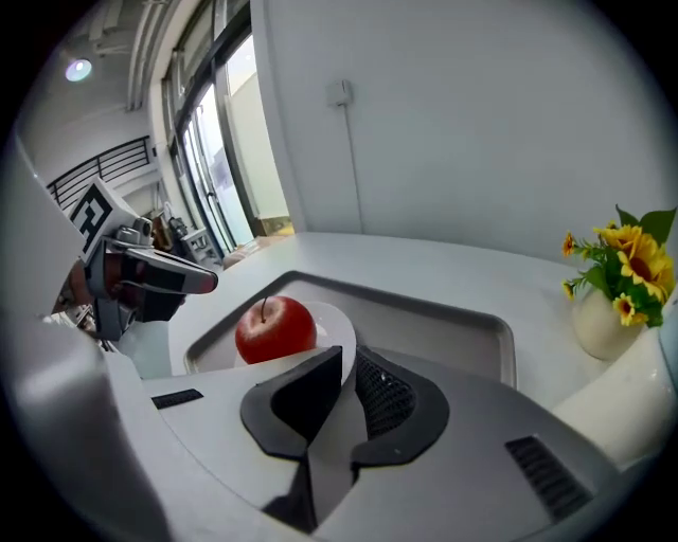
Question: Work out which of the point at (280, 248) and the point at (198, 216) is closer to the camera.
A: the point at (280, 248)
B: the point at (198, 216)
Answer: A

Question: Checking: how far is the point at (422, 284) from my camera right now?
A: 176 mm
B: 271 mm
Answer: B

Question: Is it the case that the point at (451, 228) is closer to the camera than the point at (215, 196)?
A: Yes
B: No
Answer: A

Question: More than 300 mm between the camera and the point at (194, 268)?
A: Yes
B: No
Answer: B

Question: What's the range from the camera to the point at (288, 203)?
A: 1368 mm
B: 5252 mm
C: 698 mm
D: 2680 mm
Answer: C

